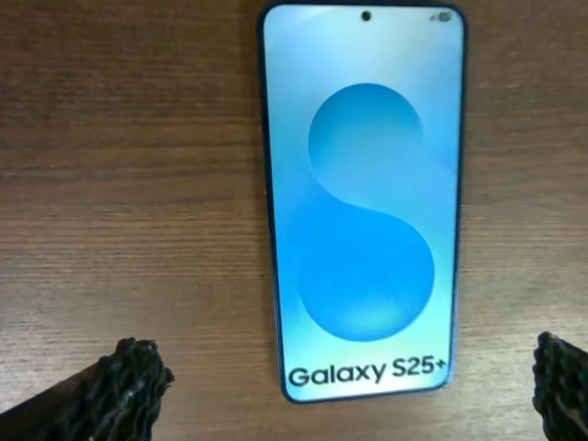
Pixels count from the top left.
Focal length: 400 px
Operator: vertical offset, wrist-cam image, gripper line to the phone @ (364, 63)
Use inches. Tell me briefly.
Robot: About 2.4 inches up.
Operator: how far left or right do the fingers have to go to be in line with the phone @ (364, 63)
Use inches. Tell me briefly.
Robot: 0.2 inches to the right, more or less.
